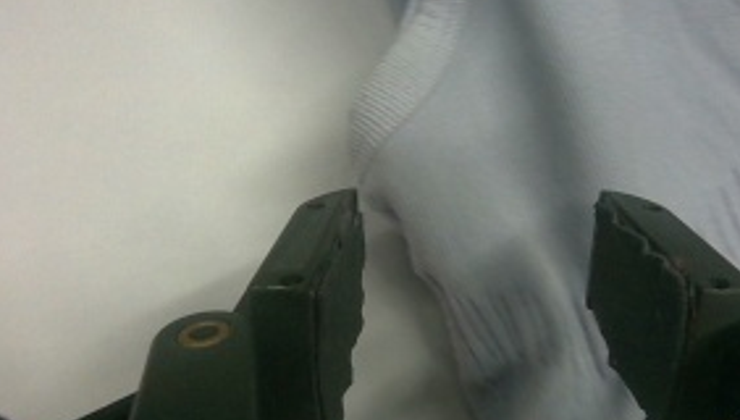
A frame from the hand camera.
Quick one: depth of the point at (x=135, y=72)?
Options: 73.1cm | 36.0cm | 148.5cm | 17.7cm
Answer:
17.7cm
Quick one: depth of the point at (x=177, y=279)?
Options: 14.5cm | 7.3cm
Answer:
14.5cm
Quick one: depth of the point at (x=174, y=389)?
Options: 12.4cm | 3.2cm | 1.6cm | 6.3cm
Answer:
6.3cm
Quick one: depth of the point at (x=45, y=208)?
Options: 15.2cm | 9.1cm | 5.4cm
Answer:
15.2cm
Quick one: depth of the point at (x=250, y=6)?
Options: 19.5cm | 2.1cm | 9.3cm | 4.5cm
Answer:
19.5cm
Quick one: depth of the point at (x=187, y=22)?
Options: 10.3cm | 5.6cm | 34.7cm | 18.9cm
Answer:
18.9cm
